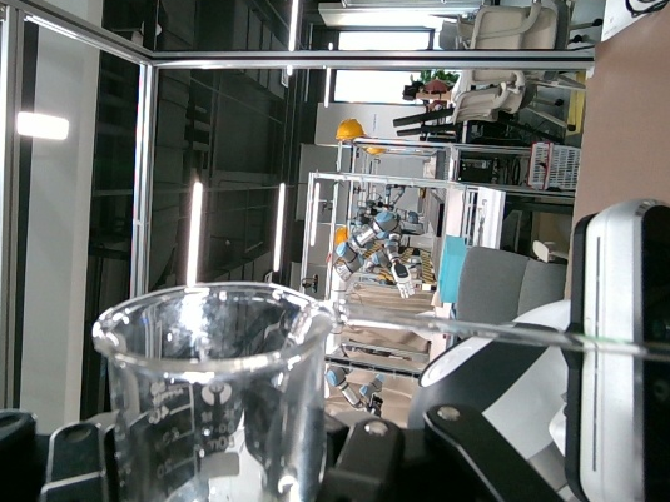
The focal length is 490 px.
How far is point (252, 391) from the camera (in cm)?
9.3
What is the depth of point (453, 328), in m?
0.226
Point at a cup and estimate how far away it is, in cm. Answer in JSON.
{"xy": [217, 363], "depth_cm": 9.3}
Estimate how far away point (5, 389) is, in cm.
94.5
